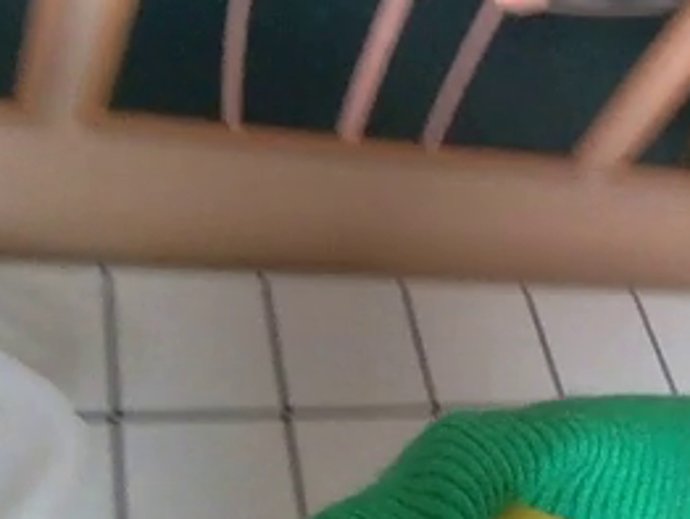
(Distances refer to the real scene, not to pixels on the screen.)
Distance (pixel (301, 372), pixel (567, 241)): 23.1 centimetres
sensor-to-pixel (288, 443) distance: 62.4 centimetres
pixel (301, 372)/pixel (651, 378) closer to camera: pixel (301, 372)
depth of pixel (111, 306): 63.7 centimetres
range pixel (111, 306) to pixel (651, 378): 38.6 centimetres
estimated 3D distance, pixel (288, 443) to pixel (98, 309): 13.7 centimetres
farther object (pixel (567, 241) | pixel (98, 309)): pixel (567, 241)
